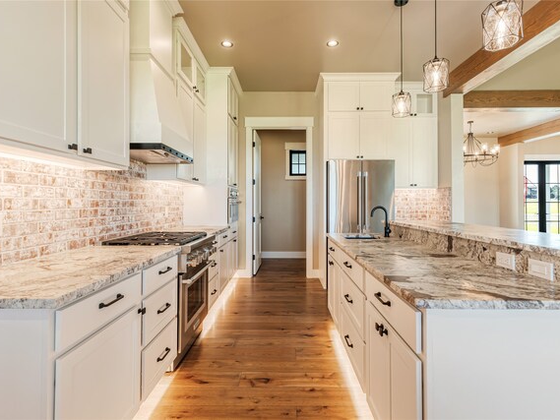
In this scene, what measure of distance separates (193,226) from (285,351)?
199cm

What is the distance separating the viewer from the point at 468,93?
427 centimetres

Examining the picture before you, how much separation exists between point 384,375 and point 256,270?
3837 millimetres

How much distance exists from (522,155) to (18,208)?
915cm

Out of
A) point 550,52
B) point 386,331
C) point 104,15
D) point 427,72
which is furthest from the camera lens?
point 550,52

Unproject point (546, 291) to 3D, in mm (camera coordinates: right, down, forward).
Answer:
(945, 289, 1026)

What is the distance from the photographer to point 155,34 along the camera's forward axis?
2326 mm

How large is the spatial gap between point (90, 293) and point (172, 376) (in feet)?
4.11

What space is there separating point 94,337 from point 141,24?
219cm

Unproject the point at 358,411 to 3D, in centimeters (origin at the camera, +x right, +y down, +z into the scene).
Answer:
(46, 118, 172)

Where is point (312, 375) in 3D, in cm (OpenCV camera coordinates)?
(23, 116, 208)

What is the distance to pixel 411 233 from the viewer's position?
8.18ft

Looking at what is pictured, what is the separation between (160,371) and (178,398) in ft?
0.73

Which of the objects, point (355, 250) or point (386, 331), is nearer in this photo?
point (386, 331)

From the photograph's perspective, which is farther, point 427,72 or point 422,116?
point 422,116

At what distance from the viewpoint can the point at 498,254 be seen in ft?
4.72

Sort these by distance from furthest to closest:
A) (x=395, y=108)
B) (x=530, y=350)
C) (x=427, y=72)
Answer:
(x=395, y=108)
(x=427, y=72)
(x=530, y=350)

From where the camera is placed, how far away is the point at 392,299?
3.94 ft

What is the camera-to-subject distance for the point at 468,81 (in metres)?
3.65

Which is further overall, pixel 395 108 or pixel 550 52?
pixel 550 52

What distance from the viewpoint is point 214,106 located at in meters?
3.96

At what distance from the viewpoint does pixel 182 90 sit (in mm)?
2985

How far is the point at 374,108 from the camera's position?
410 centimetres
